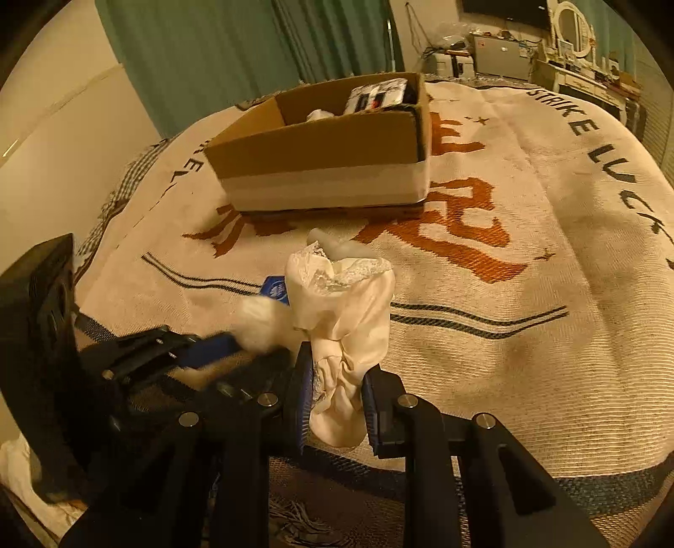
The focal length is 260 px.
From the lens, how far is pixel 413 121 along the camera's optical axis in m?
0.156

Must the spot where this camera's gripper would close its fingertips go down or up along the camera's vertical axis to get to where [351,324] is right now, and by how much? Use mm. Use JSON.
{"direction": "up", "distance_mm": 19}

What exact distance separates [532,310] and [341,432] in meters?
0.156

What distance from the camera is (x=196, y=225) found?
334mm

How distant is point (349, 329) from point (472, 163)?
0.274 meters

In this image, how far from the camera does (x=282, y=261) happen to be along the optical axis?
9.75 inches

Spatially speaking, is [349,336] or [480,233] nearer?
[349,336]

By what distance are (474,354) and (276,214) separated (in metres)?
0.233

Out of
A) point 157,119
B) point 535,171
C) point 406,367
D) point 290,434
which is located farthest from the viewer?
point 157,119

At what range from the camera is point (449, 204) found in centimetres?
23.5

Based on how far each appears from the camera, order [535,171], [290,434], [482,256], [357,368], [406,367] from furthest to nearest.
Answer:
[535,171], [482,256], [406,367], [357,368], [290,434]

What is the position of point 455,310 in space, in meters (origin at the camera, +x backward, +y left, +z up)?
(-0.174, -0.087, -0.020)

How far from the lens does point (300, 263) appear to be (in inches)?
4.54

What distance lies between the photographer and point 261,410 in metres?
0.071

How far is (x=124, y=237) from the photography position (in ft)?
1.004

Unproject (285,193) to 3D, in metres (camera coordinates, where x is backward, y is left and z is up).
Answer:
(-0.240, 0.049, 0.087)

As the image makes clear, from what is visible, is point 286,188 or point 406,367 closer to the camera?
point 406,367

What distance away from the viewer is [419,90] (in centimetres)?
17.8

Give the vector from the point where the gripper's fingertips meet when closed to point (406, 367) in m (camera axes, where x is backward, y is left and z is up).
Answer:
(-0.034, -0.046, -0.021)

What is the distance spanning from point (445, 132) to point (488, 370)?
13.20 inches

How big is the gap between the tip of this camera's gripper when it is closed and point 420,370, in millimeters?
66

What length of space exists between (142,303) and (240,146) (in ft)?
0.637

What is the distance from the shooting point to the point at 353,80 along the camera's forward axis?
0.272 m

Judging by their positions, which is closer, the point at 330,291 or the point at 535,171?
the point at 330,291

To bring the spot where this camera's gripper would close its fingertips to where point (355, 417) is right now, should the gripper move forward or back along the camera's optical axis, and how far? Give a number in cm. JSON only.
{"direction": "back", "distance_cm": 2.9}

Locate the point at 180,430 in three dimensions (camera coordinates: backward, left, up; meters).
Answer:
(-0.056, 0.045, -0.043)

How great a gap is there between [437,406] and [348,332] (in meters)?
0.089
